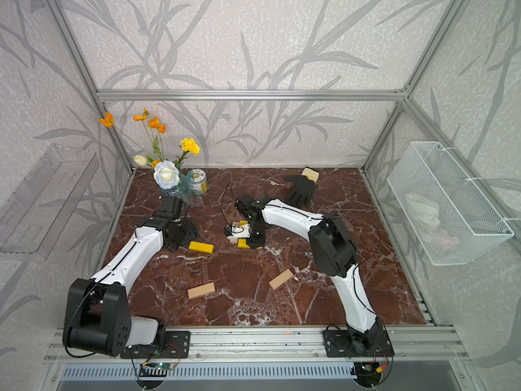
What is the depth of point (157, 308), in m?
0.83
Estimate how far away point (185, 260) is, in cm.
92.9
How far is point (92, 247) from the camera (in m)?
0.97
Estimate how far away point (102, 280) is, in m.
0.44
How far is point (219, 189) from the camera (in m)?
1.15
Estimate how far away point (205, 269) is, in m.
0.91
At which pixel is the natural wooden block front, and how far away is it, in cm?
(209, 288), 85.8 cm
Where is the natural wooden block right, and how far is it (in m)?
(277, 282), 0.875 m
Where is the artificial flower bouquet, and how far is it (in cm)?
(167, 175), 75.6 cm
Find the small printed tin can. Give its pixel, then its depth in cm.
(197, 178), 107.6 cm
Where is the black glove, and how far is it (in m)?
(301, 188), 1.157 m
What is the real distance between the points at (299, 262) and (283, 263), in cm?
5.8
